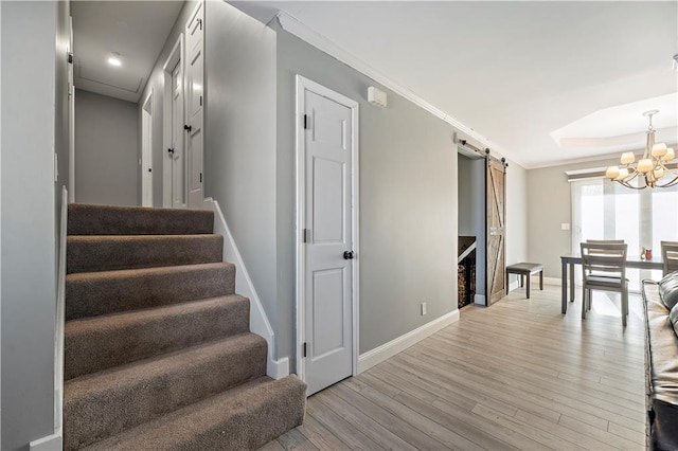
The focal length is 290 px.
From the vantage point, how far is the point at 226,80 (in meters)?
2.50

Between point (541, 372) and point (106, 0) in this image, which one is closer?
point (541, 372)

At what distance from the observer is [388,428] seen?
1719 millimetres

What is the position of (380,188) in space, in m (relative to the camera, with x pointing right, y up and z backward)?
(0.38, 0.33, -2.63)

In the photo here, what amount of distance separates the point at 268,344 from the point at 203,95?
2.47 metres

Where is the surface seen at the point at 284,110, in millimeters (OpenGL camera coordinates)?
(-358, 755, -1915)

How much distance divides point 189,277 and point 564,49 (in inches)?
127

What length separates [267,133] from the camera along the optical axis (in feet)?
6.44

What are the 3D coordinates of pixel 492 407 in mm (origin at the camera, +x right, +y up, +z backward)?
(999, -1186, -1903)

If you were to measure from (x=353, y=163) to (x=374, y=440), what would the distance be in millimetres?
1836

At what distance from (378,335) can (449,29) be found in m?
2.43

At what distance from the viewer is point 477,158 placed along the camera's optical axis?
178 inches

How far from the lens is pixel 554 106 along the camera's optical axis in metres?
3.24

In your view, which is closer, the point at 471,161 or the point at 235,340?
the point at 235,340

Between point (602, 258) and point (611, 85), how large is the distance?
205 centimetres

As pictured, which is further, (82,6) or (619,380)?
(82,6)

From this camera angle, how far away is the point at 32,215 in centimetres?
112

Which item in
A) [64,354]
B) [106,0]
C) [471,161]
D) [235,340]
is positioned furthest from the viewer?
[471,161]

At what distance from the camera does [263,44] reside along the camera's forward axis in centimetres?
200

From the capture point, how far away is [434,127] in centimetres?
336

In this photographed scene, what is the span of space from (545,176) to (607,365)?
4.89 m

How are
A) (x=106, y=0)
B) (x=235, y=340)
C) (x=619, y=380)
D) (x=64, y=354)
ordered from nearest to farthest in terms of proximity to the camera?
(x=64, y=354), (x=235, y=340), (x=619, y=380), (x=106, y=0)

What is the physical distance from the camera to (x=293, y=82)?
1.97 metres
